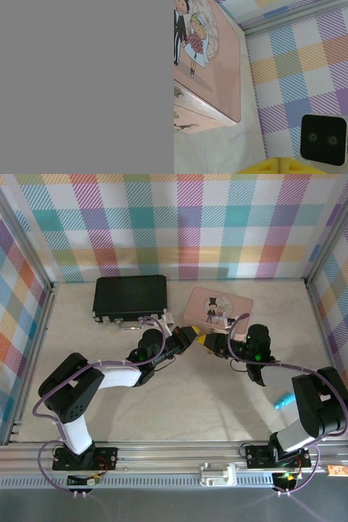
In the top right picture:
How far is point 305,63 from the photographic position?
67.1 centimetres

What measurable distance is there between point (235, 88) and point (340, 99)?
1.404ft

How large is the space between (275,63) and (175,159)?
19.75 inches

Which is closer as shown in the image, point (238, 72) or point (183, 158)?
point (183, 158)

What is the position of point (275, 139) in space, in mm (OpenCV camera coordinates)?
(50, 176, 658)

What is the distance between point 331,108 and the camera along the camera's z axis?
0.615m

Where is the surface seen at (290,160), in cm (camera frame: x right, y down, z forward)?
(1.3, 3.2, 8.4)

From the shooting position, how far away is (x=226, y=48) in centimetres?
31.2

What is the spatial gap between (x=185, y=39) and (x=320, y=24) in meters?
0.567

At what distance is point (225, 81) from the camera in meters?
0.279

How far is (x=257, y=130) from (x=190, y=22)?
409 mm

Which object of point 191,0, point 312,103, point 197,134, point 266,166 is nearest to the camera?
point 266,166

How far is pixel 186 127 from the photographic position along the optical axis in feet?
0.914

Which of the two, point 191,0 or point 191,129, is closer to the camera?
point 191,0

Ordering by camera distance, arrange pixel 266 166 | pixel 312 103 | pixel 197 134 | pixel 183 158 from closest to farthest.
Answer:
pixel 266 166, pixel 183 158, pixel 197 134, pixel 312 103

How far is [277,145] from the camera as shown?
651 millimetres

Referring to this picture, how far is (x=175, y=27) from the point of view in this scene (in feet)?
0.681

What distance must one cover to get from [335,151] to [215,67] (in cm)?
17.8

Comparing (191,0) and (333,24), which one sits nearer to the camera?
(191,0)

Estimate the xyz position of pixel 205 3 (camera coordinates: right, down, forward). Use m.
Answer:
(-0.076, -0.114, 0.281)

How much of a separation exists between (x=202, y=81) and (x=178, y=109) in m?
0.043

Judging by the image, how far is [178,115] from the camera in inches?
9.59

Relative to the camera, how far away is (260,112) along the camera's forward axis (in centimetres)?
69.2
